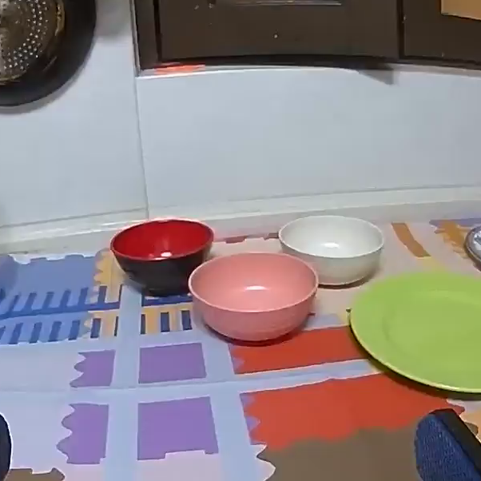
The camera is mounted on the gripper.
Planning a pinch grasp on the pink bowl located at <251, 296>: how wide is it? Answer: 12.1 centimetres
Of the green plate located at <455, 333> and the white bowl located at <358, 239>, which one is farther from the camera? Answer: the white bowl
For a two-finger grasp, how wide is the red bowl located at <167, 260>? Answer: 9.6 centimetres
